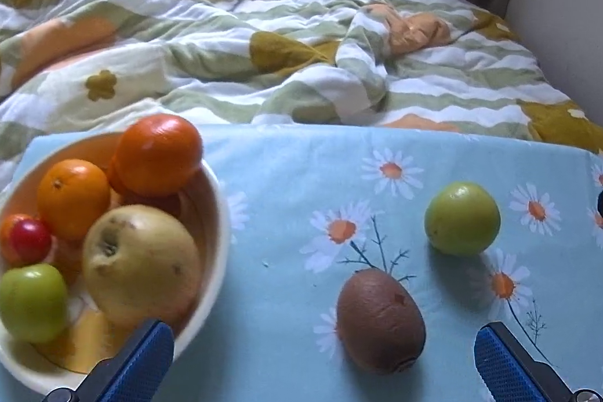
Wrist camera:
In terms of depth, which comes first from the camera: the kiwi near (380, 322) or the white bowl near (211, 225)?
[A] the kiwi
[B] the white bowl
A
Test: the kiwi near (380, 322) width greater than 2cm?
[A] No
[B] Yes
B
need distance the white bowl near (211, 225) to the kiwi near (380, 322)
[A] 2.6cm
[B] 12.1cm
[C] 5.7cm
B
